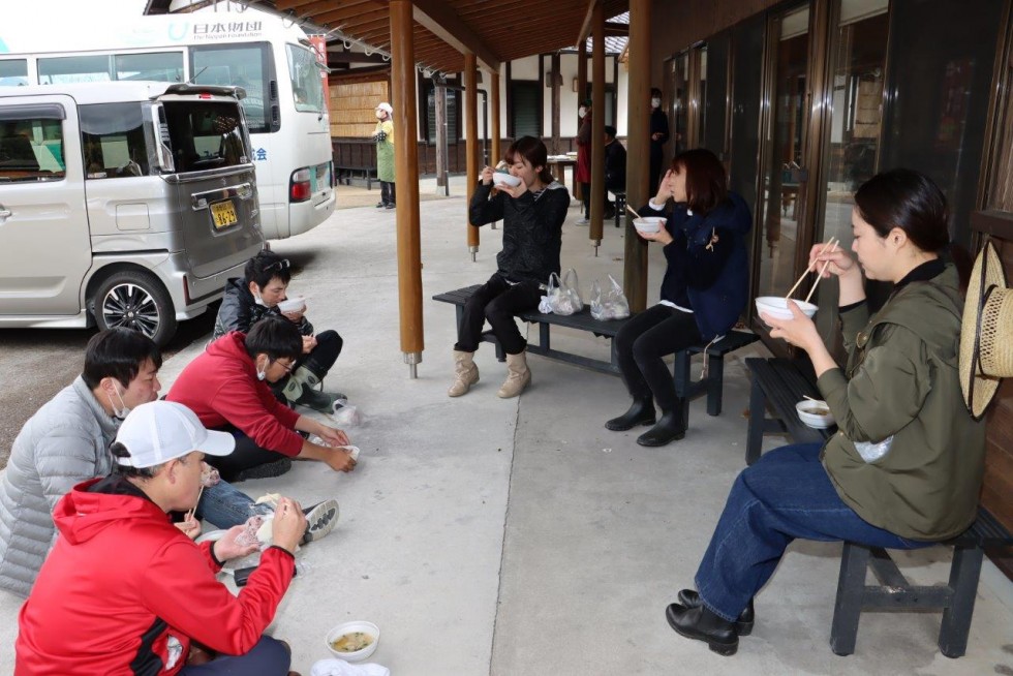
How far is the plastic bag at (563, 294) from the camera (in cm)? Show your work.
Opposite edges: (568, 269), (568, 315)
True size ≈ 28.5 cm
Size in pixels = 315 - 269 = 46 px
Focal length ≈ 830 px
Depth = focal length * true size / size in pixels = 830 * 28.5 / 46 = 514.2 cm
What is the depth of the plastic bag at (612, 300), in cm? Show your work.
Opposite edges: (609, 275), (609, 320)
True size ≈ 26.7 cm
Size in pixels = 320 - 275 = 45 px
Depth = focal length * true size / size in pixels = 830 * 26.7 / 45 = 492.5 cm
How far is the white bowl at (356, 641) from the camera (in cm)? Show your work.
Opposite edges: (325, 640), (378, 640)
True size ≈ 17.3 cm
Size in pixels = 378 - 325 = 53 px
Depth = focal length * true size / size in pixels = 830 * 17.3 / 53 = 270.9 cm
